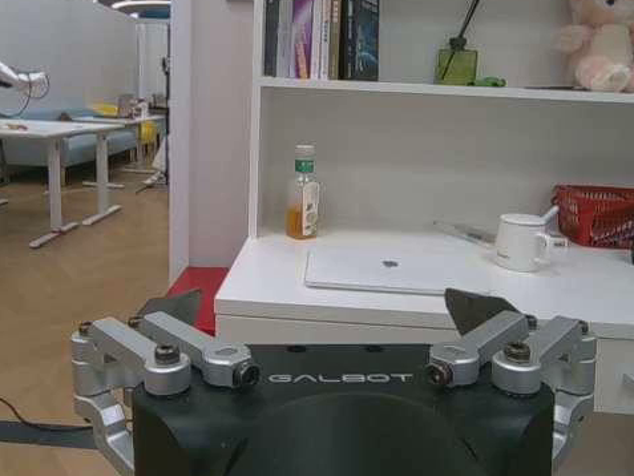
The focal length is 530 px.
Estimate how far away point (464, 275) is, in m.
0.928
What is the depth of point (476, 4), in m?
1.234
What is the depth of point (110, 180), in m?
5.523
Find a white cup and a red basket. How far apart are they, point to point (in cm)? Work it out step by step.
White cup: at (527, 247), depth: about 97.7 cm
Red basket: at (597, 217), depth: about 114.6 cm
Offset across the image: about 23.5 cm
Depth offset = 114.6 - 97.7 = 16.9 cm
Total distance = sqrt(offset across the image^2 + depth offset^2) = sqrt(23.5^2 + 16.9^2) = 28.9 cm
